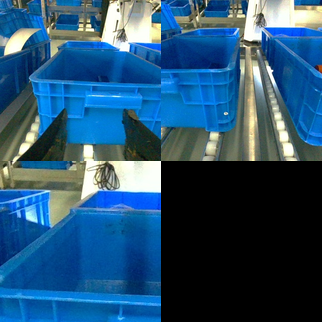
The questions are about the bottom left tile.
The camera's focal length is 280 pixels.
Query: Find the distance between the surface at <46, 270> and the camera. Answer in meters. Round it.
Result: 0.38 meters
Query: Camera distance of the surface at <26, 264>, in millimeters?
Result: 314 millimeters
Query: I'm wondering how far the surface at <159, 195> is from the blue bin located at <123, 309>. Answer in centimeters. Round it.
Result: 90 centimeters
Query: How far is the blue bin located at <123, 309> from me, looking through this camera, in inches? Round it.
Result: 8 inches
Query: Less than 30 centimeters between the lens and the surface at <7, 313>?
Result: Yes
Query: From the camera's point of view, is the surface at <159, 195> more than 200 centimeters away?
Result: No
